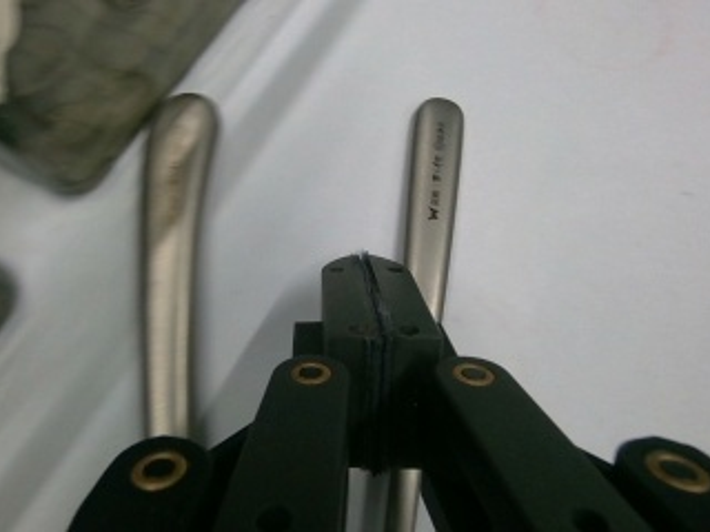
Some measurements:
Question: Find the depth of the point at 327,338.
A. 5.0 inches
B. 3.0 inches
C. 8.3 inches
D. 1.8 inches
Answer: B

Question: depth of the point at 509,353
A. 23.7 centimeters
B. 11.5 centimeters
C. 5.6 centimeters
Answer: B

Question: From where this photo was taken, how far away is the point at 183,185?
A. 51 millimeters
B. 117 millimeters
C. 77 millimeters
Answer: B

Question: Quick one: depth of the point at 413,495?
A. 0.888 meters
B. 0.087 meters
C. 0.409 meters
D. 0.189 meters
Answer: B

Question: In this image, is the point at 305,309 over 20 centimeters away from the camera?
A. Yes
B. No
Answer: B

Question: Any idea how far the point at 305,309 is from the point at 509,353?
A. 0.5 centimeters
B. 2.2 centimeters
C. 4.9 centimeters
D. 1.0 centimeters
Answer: C

